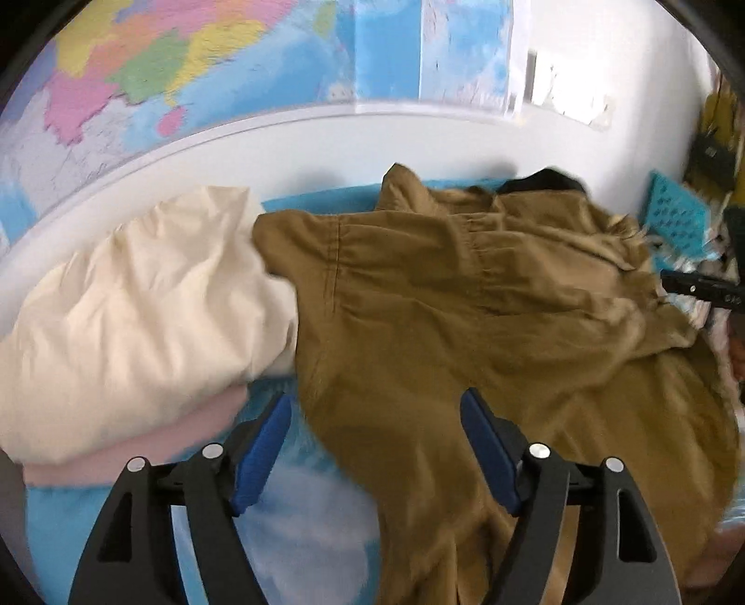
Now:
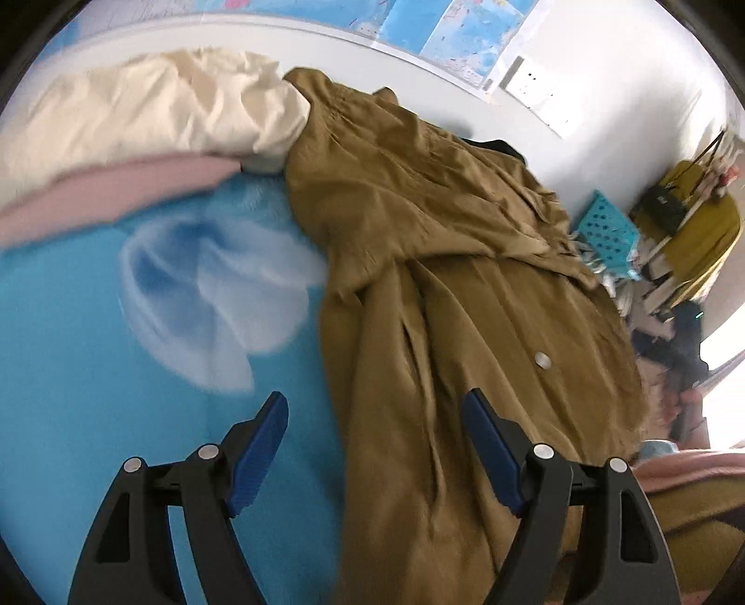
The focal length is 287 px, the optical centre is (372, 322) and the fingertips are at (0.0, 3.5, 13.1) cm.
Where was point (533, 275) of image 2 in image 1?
[630, 374]
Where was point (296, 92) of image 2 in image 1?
[268, 282]
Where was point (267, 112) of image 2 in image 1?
[242, 327]
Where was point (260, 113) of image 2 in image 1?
[233, 334]
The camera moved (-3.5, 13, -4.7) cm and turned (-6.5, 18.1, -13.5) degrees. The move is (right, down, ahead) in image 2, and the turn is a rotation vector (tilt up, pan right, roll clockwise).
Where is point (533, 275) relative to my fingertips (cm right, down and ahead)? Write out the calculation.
Same point in image 1: (630, 374)
Lens distortion: too large to triangulate
Depth ≈ 28.2 cm
Right of the camera ≈ 18.0 cm
Down from the camera ≈ -5.3 cm
From the fingertips = (right, down, depth) - fingertips = (18.0, -5.3, 28.2) - (0.0, 3.5, 13.1) = (18.0, -8.8, 15.1) cm
Between the fingers? no
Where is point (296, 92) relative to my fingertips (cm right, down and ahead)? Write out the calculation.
Same point in image 1: (268, 282)
Lens distortion: too large to triangulate
Depth ≈ 18.0 cm
Right of the camera ≈ -6.5 cm
Down from the camera ≈ -19.6 cm
From the fingertips = (right, down, depth) - fingertips = (-6.5, -19.6, 18.0) - (0.0, 3.5, 13.1) = (-6.5, -23.1, 4.9) cm
Between the fingers? no
